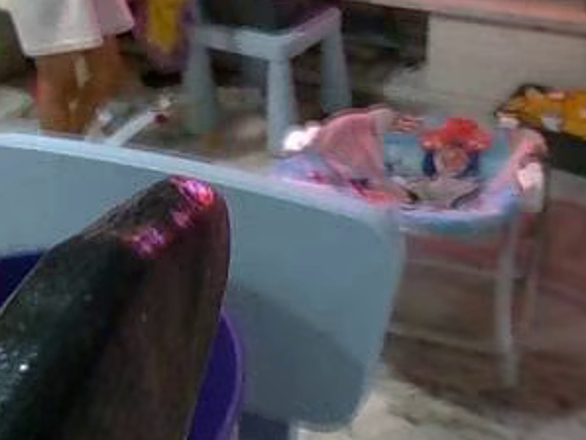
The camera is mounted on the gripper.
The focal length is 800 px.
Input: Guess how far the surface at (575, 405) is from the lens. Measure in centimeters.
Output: about 116.3 cm
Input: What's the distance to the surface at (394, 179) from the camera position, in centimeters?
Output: about 144.1 cm
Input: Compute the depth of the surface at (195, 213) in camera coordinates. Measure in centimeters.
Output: about 9.4 cm
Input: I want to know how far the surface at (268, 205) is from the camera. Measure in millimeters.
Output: about 533 mm
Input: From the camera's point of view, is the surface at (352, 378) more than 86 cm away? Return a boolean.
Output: false
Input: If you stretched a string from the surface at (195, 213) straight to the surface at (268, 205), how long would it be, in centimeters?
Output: about 43.9 cm
